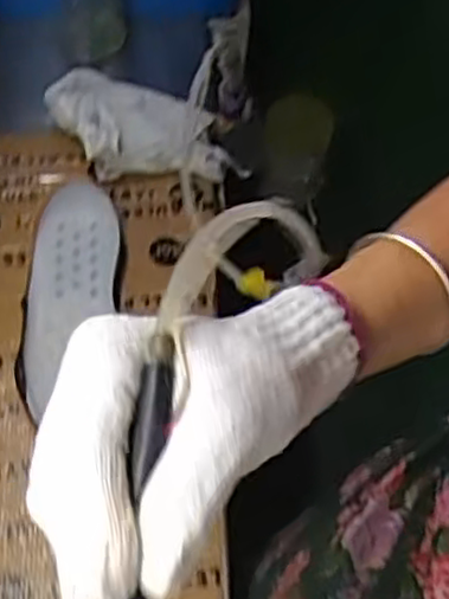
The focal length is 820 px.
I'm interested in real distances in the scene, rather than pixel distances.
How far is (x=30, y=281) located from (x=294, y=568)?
0.343 m

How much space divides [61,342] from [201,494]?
465mm

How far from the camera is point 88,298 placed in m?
0.727

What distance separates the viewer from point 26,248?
0.766 meters

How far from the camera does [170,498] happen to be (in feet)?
0.830

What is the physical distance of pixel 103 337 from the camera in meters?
0.278

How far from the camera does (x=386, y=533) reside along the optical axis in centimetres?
49.6

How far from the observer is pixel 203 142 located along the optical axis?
78.5 cm

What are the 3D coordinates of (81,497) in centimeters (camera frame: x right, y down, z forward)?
(-4.6, 6.4, 25.6)

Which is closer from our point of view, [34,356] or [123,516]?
[123,516]

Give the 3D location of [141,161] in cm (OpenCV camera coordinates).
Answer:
(-8.2, -13.0, 79.5)

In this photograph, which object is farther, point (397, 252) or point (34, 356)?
point (34, 356)

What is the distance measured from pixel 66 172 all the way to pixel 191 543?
614 millimetres

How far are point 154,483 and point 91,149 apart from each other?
565 millimetres

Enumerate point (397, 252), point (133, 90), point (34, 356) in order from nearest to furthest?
1. point (397, 252)
2. point (34, 356)
3. point (133, 90)

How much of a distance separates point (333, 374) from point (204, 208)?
49.3 cm

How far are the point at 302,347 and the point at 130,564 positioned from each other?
0.110 metres

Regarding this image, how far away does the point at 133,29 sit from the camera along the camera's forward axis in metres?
0.860

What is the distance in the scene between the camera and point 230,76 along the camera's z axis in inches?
31.16

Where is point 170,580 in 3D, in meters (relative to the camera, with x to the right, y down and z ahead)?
(-0.017, 0.086, 0.241)

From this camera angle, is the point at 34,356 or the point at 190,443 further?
the point at 34,356

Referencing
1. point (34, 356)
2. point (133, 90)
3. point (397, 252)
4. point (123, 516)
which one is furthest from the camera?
point (133, 90)

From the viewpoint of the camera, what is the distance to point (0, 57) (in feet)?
3.002
